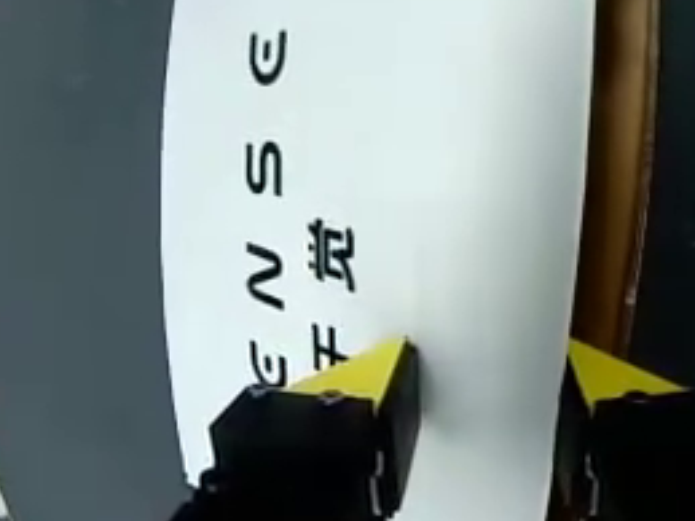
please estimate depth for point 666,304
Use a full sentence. Point 666,304 lies at roughly 134 millimetres from the camera.
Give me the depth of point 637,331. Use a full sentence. The estimated depth of point 637,331 from the camera is 140 millimetres.
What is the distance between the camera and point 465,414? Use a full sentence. The camera's distance to point 465,414 comes out to 108 millimetres.
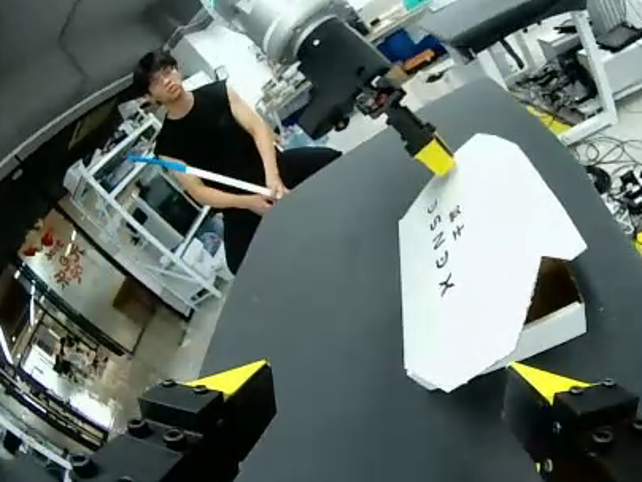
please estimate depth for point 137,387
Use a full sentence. Point 137,387 lies at roughly 3318 millimetres from the camera.
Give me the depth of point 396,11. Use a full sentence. The estimated depth of point 396,11 from the camera is 3609 millimetres.
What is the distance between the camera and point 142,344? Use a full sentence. The camera's distance to point 142,344 comes out to 4158 millimetres.
